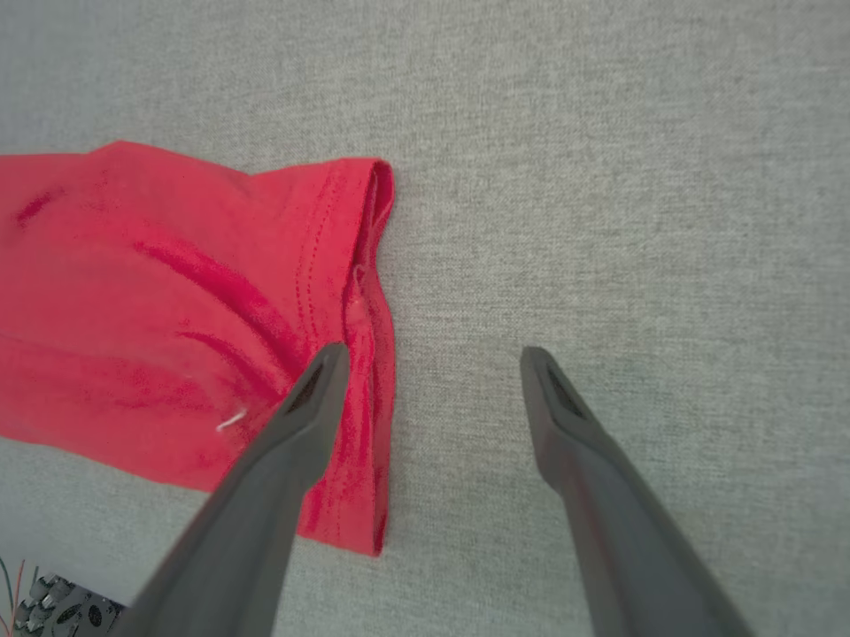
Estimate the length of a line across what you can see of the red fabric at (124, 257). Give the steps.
Physical size ≈ 13.8 cm
Opposite edges: (110, 464), (132, 144)
Size in pixels = √((132 − 110)² + (464 − 144)²) = 321 px
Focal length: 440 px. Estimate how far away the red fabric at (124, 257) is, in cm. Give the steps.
Distance from the camera = focal length × physical size / size in pixels = 440 × 13.8 / 321 = 18.9 cm
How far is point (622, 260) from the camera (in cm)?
12.9
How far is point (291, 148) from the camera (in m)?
0.17
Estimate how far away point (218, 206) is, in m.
0.16
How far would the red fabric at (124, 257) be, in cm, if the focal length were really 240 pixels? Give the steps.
Distance from the camera = focal length × physical size / size in pixels = 240 × 13.8 / 321 = 10.3 cm
